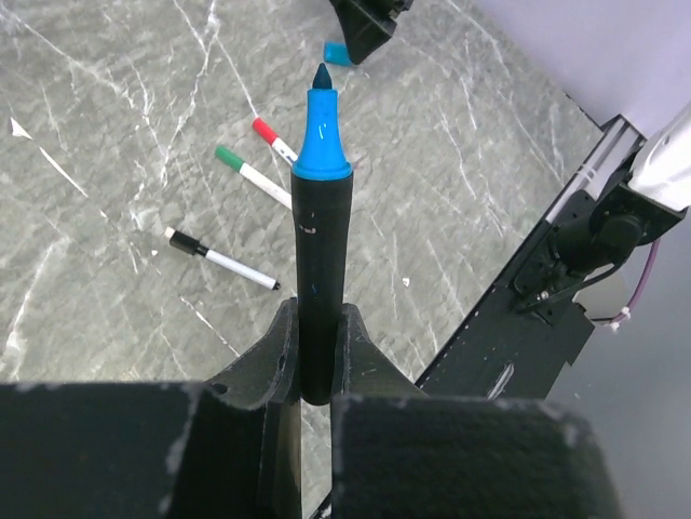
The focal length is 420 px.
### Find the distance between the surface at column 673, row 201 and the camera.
14.6 inches

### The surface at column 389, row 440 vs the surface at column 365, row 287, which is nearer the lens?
the surface at column 389, row 440

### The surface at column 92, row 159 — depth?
15.1 inches

